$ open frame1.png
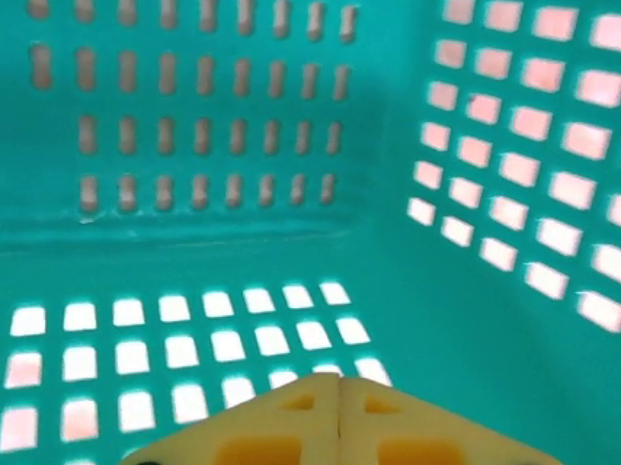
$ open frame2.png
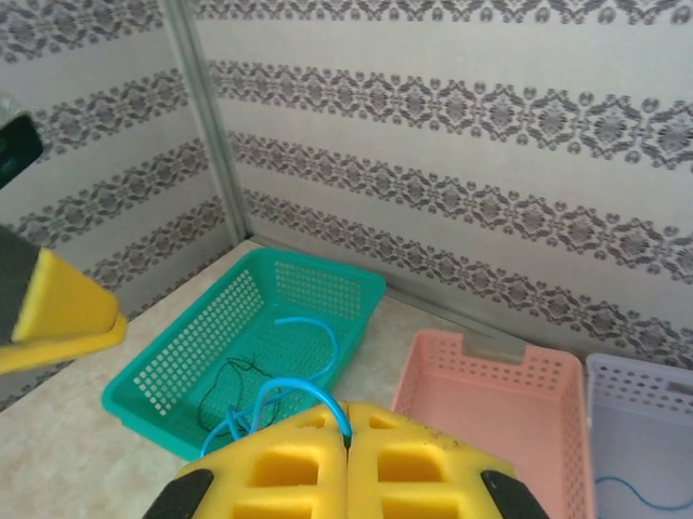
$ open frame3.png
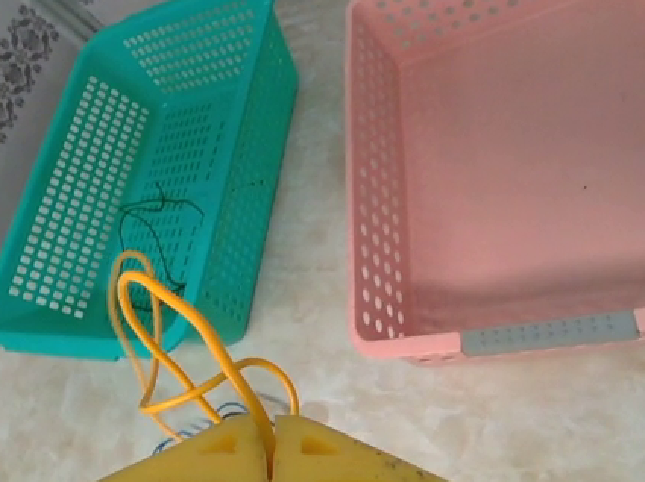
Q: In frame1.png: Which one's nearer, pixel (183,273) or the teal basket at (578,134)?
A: teal basket at (578,134)
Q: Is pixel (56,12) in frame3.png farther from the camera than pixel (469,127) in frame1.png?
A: yes
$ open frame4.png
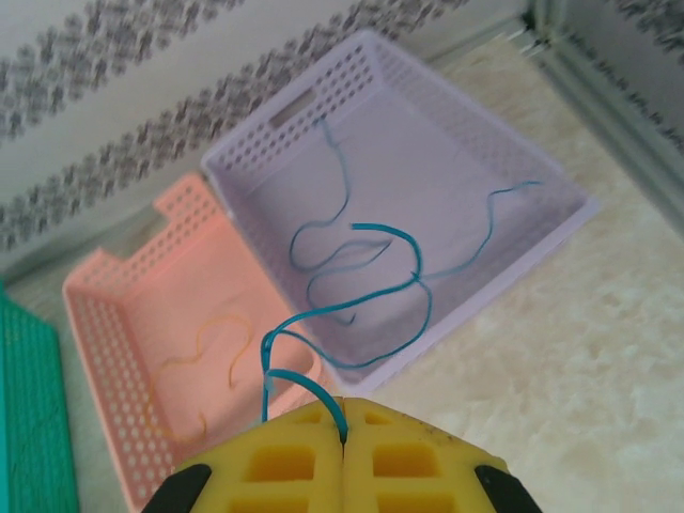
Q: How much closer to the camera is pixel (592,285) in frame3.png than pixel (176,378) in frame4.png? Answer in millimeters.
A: 104
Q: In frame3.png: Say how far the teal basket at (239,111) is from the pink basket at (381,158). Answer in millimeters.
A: 113
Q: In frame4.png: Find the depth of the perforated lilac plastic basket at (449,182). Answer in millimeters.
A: 461
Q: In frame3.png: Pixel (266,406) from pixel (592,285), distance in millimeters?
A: 240
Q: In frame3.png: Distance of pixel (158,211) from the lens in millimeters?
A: 602
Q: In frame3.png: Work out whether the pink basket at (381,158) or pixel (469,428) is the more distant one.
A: pink basket at (381,158)
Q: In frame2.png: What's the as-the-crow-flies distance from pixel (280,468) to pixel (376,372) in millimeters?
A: 592
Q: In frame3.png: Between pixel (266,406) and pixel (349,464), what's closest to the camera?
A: pixel (349,464)
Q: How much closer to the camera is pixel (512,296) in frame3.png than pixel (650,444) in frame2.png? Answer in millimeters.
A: 121
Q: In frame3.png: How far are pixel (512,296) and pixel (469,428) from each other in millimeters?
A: 87
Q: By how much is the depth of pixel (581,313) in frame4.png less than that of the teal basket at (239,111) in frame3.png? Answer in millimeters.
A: 76
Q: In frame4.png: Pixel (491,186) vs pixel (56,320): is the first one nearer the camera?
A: yes
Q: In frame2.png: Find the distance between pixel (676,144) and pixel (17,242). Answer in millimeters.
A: 546
